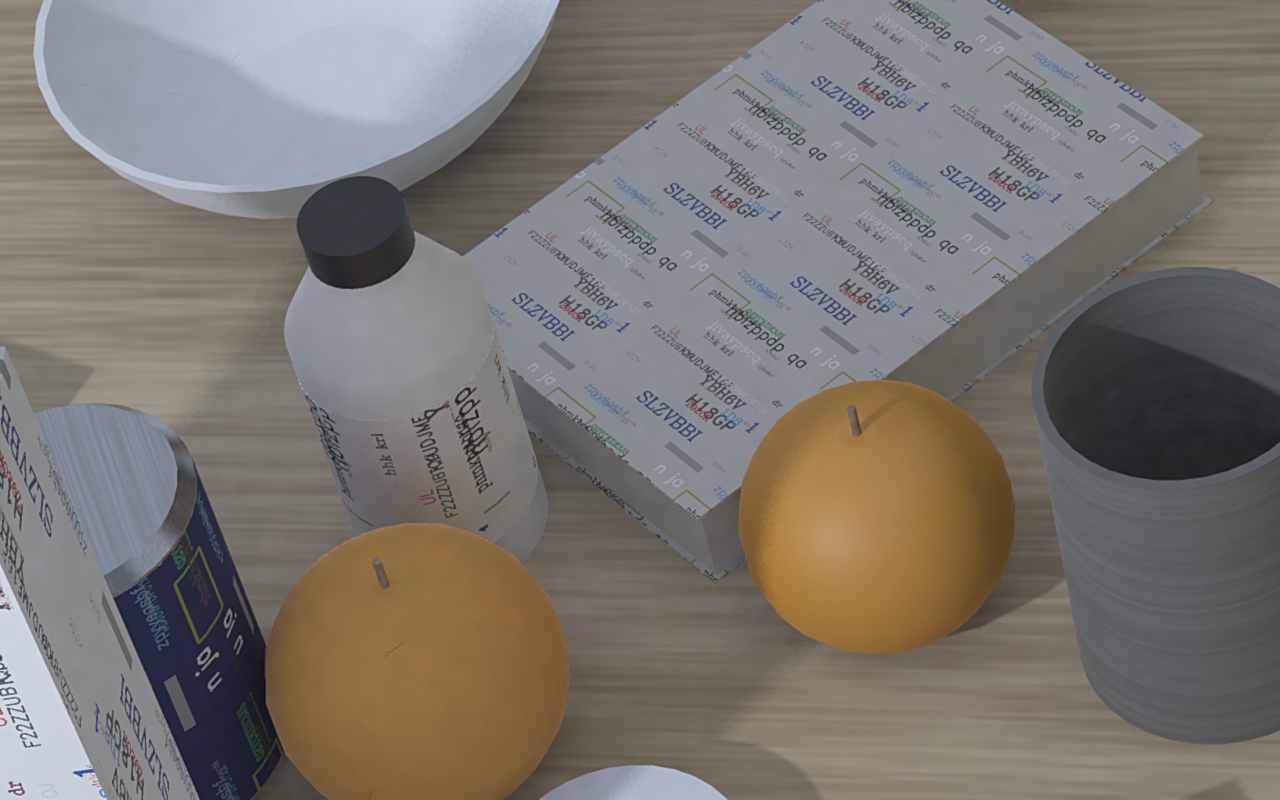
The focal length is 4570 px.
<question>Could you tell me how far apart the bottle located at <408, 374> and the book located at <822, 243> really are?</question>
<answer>Approximately 0.15 m</answer>
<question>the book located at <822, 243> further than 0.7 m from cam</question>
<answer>Yep</answer>
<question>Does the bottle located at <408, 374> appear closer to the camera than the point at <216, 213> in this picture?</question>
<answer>Yep</answer>
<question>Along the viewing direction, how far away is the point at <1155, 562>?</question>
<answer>Approximately 1.17 m</answer>
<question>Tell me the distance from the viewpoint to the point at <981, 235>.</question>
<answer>Approximately 1.32 m</answer>
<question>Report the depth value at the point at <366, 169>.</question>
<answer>Approximately 1.36 m</answer>
